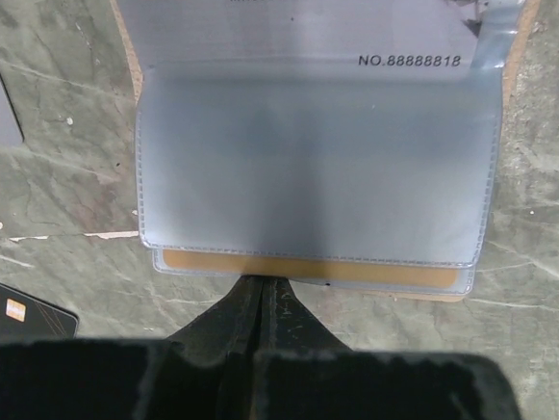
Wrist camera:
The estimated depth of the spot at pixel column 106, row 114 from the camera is 0.130 m.
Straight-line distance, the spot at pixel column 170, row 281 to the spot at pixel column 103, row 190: 0.043 m.
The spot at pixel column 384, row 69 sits 0.104 m from the camera.
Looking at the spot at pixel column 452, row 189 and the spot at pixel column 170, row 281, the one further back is the spot at pixel column 170, row 281.
